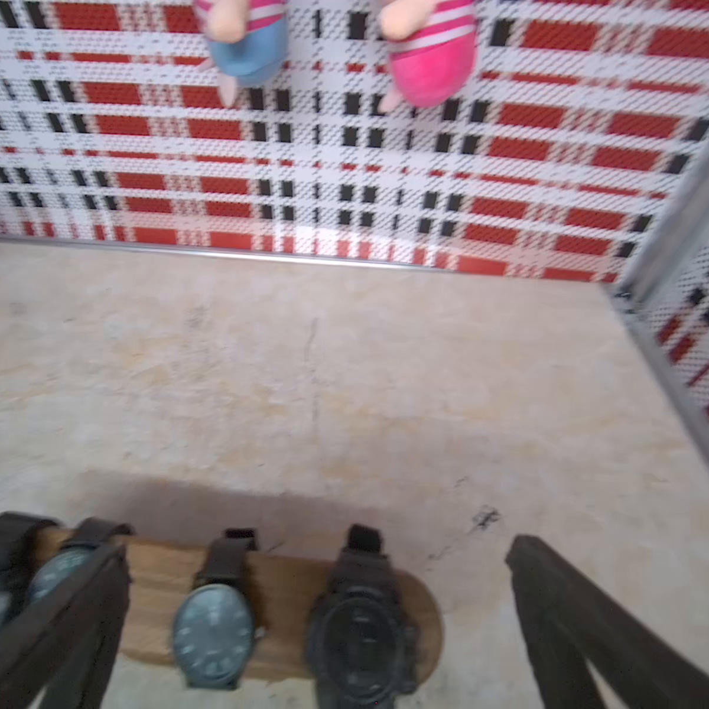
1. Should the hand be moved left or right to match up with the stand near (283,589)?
left
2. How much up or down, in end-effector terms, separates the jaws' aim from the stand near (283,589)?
11.1cm down
